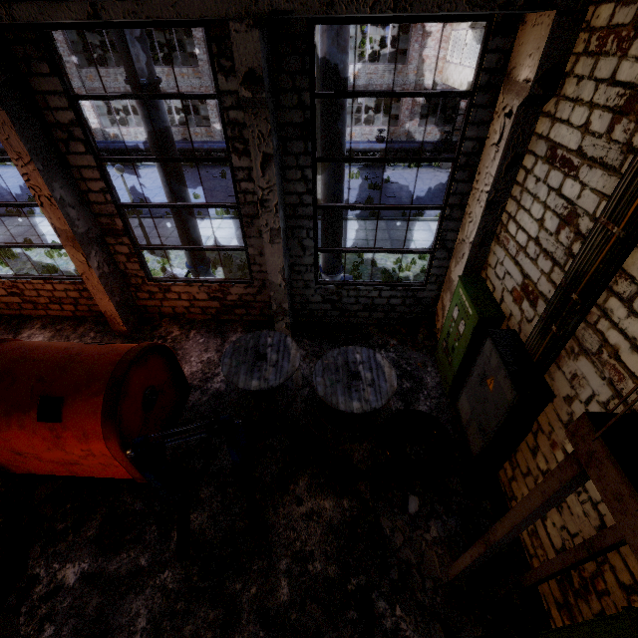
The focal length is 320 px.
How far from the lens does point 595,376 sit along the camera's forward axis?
3.85 m

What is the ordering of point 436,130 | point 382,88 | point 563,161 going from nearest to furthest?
1. point 563,161
2. point 382,88
3. point 436,130

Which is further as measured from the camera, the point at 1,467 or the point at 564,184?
the point at 1,467

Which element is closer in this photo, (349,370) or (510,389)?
(510,389)

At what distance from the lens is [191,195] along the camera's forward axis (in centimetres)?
1834

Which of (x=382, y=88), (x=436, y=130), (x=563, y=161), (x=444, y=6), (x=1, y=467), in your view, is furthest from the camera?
(x=436, y=130)

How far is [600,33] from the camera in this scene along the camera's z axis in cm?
390

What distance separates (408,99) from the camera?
21469 millimetres

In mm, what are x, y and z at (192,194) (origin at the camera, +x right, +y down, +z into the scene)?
(-6986, -6875, 17672)

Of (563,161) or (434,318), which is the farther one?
(434,318)

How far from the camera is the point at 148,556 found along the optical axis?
5.15m

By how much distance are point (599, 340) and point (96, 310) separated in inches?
448

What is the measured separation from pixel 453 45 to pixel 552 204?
21.9 m

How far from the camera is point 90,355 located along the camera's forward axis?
554 cm

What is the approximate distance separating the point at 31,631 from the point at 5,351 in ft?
14.0

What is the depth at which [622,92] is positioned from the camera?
11.7ft

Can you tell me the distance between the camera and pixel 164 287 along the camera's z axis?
8.69 metres

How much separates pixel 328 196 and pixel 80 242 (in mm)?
5718

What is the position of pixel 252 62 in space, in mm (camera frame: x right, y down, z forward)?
(-960, -3719, 4621)

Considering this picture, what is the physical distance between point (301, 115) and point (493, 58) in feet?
10.8

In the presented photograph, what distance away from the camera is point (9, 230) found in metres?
15.2

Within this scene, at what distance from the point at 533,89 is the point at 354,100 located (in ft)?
150

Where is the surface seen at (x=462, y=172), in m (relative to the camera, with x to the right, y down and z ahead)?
(2.87, -2.93, 6.39)
